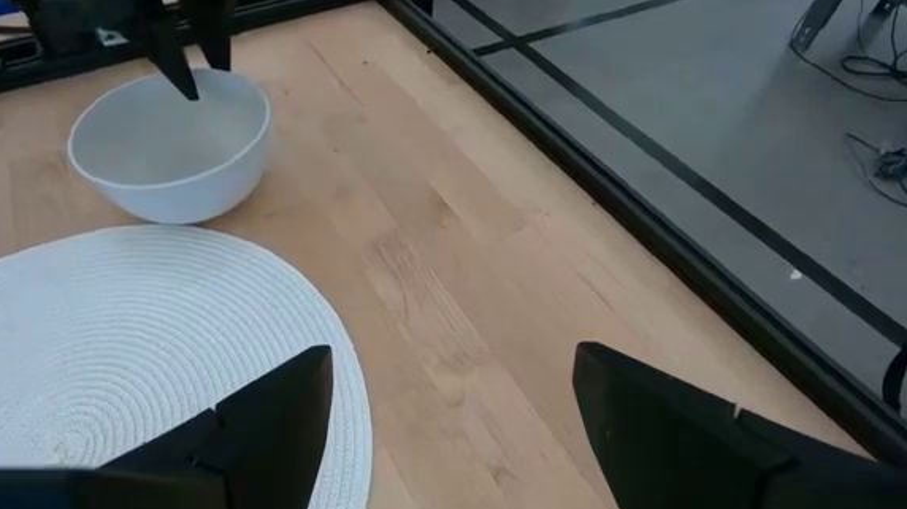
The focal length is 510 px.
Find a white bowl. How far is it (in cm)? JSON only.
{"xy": [168, 151], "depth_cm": 43.9}
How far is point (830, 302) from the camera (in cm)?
134.8
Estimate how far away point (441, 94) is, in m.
0.524
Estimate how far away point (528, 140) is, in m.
0.477
